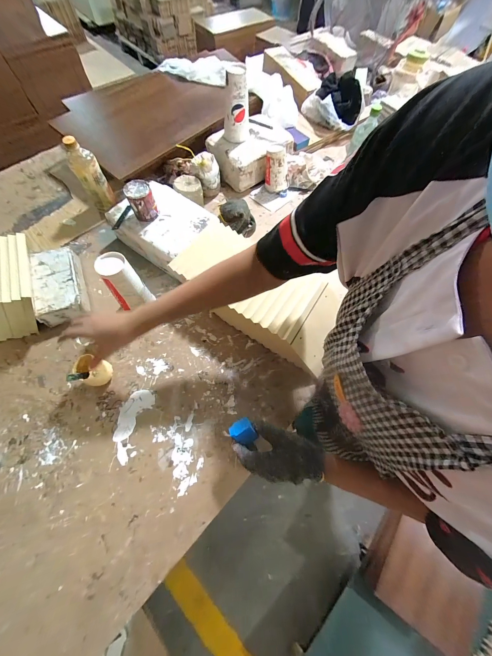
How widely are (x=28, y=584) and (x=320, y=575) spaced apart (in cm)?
116.7

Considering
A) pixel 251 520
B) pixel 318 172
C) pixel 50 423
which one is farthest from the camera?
pixel 251 520

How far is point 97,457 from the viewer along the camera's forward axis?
48.6cm

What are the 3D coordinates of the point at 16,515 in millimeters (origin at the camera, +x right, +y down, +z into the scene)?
(-434, 355, 445)

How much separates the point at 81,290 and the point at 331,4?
6.107ft

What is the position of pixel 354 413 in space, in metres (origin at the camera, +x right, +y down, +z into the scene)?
(0.136, 0.107, 0.295)

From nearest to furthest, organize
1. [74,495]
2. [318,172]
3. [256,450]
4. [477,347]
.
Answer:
[477,347] < [256,450] < [74,495] < [318,172]

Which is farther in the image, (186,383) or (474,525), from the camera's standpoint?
(186,383)

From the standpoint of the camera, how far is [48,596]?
1.287 feet

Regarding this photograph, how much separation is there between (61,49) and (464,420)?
2.369m

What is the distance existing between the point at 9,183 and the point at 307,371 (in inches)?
46.74

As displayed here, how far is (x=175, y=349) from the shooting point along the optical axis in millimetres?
593

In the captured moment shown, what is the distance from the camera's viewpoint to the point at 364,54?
1.171 metres

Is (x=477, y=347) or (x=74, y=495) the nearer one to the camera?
(x=477, y=347)

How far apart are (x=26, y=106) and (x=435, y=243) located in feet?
7.909

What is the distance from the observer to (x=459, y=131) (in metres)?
0.173

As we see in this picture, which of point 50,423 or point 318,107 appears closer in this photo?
point 50,423

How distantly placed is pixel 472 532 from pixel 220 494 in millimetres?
386

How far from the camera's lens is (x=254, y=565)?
1022 millimetres

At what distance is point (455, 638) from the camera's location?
0.872 m

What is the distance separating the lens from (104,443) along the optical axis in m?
0.498

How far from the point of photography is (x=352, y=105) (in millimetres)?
959

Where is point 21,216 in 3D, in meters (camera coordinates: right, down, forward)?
(-0.747, -0.370, 0.784)
